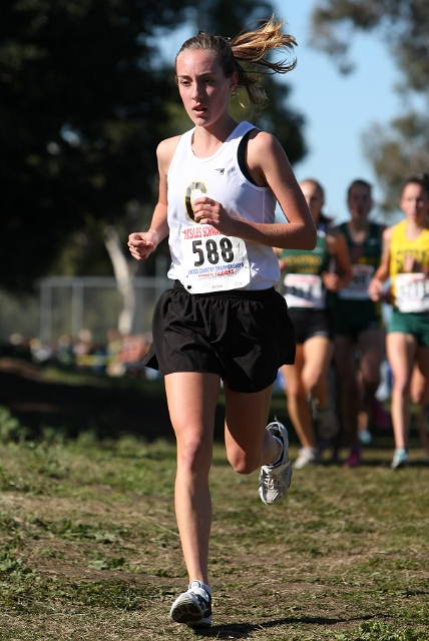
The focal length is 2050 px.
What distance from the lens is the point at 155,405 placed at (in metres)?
34.5

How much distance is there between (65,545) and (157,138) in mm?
21297

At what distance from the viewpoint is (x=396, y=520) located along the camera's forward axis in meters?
13.2

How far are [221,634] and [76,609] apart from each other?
0.89 meters

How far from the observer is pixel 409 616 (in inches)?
334

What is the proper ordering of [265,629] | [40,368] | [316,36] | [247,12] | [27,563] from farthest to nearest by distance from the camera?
1. [247,12]
2. [316,36]
3. [40,368]
4. [27,563]
5. [265,629]

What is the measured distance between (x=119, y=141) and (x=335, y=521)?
19.3 m

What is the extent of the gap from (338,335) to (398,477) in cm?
259

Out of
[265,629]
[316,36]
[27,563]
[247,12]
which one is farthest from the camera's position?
[247,12]

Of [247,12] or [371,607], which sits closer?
[371,607]

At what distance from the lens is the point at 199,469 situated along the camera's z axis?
8430 mm

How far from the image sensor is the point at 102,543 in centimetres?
1129

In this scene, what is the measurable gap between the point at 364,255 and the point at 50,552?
9260 mm

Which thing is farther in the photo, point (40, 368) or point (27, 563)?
point (40, 368)

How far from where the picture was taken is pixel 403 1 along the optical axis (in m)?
60.0

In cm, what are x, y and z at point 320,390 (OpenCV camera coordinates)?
(91, 60, 1762)

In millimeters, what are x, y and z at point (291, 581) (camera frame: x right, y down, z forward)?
(373, 1271, 9984)

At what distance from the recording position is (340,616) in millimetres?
8562

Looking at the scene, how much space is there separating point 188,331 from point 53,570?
173cm

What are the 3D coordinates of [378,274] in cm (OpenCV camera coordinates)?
(141, -39, 1770)

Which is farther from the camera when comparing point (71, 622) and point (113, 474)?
point (113, 474)

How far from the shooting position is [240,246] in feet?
28.9

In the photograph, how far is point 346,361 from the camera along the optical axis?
1906 centimetres
